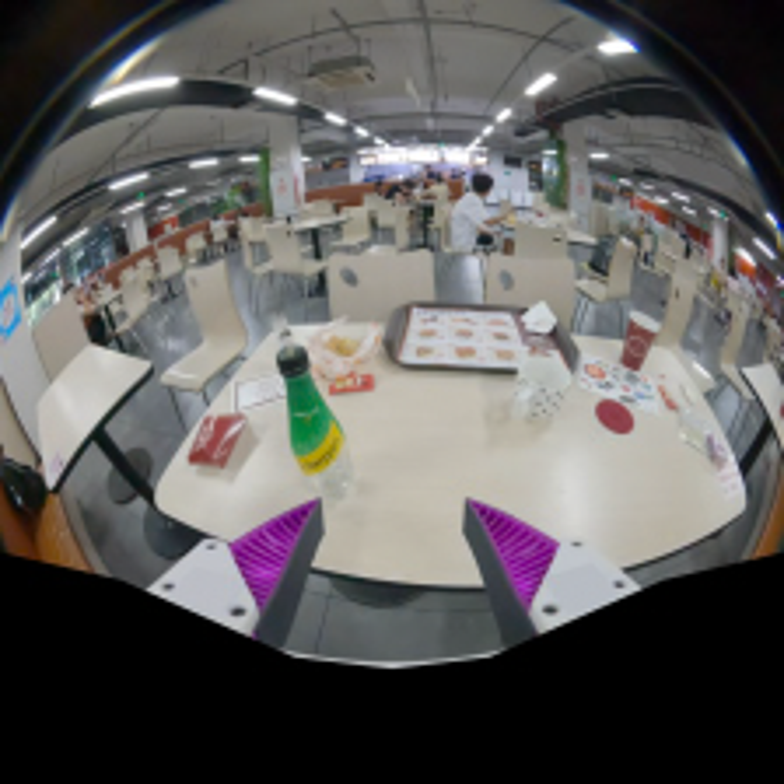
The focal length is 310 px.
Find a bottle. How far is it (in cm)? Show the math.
Pixel: (320, 446)
Edge pixels: (290, 429), (331, 410)
Size in the image = √((331 − 290)² + (429 − 410)²) = 45 px
Actual size ≈ 4.7 cm
Depth = focal length × actual size ÷ size in the image = 310 × 4.7 ÷ 45 = 32.4 cm
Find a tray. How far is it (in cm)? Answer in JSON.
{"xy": [397, 323], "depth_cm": 70.5}
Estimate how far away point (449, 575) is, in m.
0.291
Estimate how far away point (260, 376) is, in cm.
61.1
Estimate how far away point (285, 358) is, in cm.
25.6
